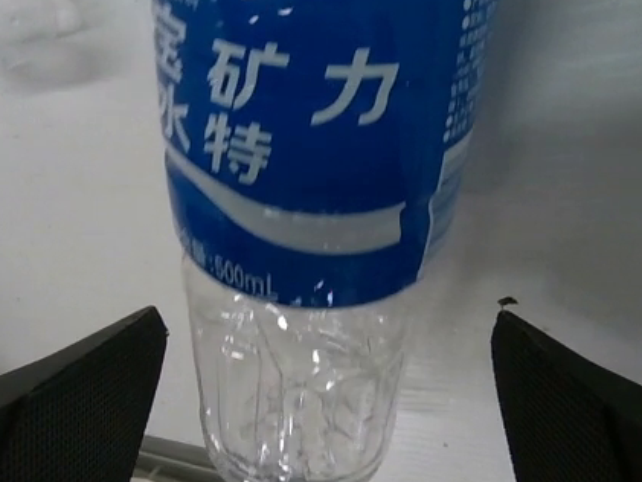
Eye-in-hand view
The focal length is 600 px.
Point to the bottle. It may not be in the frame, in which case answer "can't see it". (321, 139)
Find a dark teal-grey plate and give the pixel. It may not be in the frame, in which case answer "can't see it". can't see it
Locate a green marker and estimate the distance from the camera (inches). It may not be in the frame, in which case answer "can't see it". can't see it
